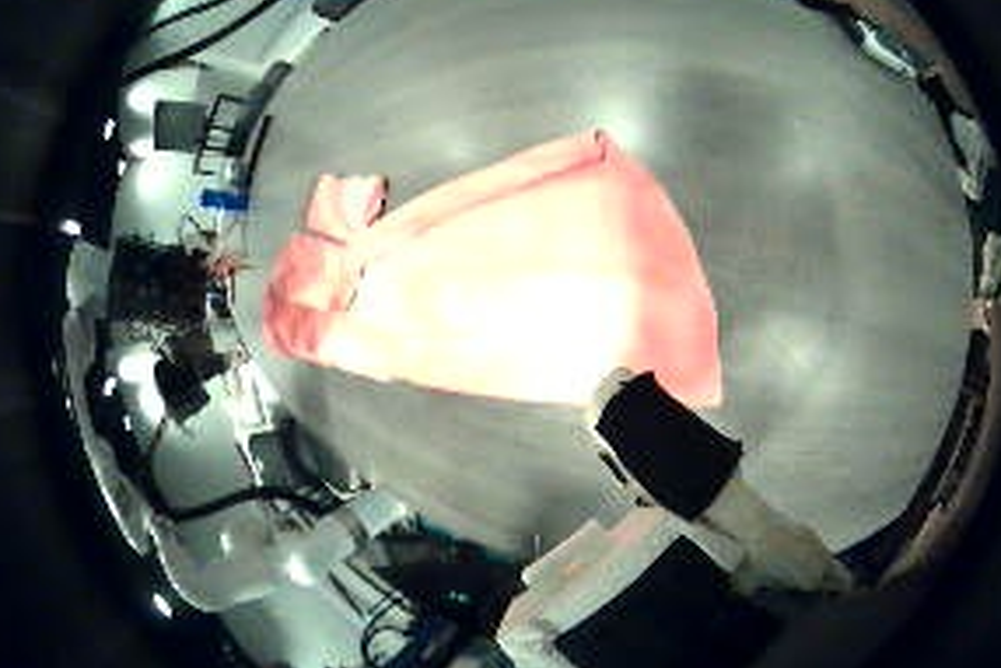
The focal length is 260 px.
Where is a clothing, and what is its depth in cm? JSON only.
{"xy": [540, 271], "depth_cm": 23.0}
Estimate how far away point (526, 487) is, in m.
0.268
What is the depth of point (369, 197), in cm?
30.2
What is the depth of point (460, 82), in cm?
26.4
